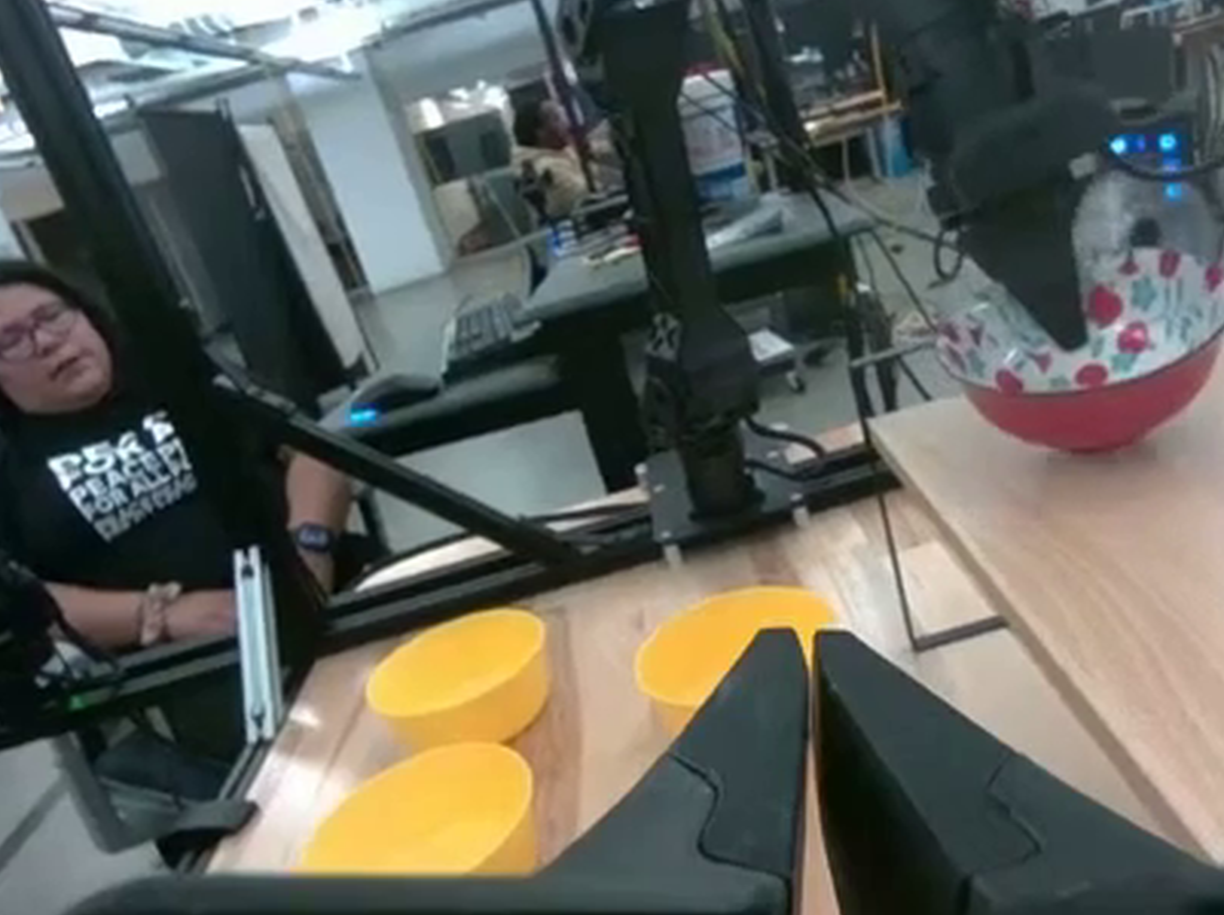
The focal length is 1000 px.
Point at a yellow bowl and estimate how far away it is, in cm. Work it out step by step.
Position in the image: (471, 660)
Edge pixels: (366, 690), (548, 669)
Apparent span = √((548 - 366)² + (690 - 669)²) = 183 px
True span ≈ 12.2 cm
Depth = focal length · true span / apparent span = 1000 · 12.2 / 183 = 66.7 cm
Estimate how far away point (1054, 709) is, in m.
0.516
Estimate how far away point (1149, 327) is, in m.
0.413
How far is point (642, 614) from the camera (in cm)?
73.3
